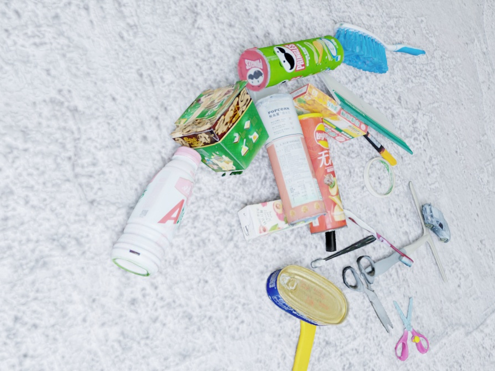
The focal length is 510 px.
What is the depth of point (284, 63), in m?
0.898
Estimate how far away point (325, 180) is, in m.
0.893
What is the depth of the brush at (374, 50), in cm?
115.0
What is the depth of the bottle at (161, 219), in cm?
74.1
